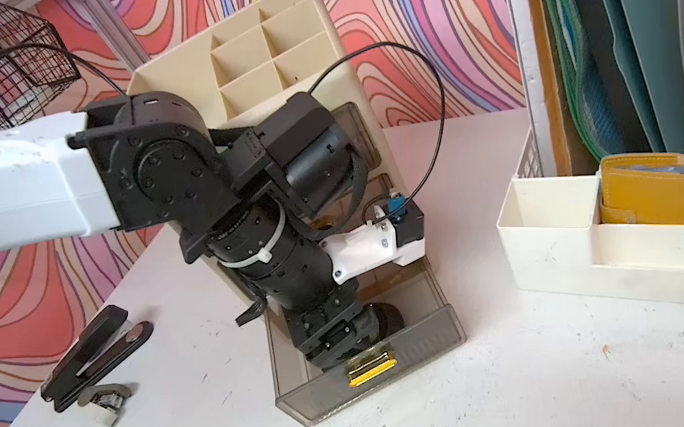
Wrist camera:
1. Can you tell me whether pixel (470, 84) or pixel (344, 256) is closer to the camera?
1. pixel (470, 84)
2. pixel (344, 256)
2
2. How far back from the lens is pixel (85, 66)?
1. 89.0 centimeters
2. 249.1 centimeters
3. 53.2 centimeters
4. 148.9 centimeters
1
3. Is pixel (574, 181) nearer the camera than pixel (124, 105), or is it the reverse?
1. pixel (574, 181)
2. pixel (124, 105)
2
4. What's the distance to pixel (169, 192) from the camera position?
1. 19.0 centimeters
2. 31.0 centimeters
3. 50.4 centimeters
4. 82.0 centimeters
2
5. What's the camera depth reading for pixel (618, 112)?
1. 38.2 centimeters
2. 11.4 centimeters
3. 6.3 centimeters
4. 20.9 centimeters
1
